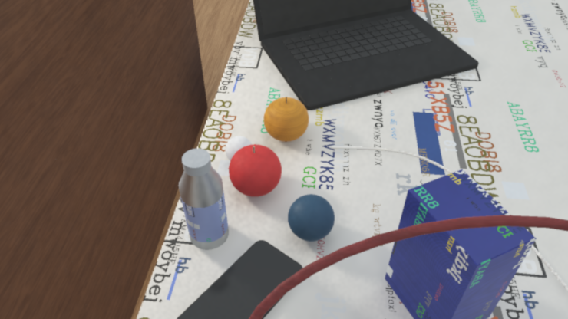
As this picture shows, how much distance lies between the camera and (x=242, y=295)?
526 mm

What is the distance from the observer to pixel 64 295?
101.8 centimetres

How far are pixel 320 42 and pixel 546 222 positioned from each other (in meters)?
0.65

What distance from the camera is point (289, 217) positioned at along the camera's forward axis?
0.57m

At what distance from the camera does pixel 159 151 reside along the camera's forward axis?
5.057 ft

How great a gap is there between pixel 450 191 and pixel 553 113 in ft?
1.44

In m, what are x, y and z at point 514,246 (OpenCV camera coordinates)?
(0.191, 0.072, 0.400)

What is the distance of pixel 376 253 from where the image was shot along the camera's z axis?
0.58 m

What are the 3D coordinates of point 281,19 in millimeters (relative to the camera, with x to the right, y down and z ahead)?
(-5, -269, 913)

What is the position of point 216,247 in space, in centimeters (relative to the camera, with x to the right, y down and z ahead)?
(-8.3, 10.7, 58.0)

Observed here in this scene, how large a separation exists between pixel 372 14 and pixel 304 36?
0.536 ft

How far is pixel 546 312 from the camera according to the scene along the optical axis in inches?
20.57

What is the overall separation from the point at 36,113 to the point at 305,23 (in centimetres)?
53.3

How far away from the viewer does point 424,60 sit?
861 millimetres

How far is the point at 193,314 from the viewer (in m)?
0.51

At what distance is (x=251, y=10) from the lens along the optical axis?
1028 mm
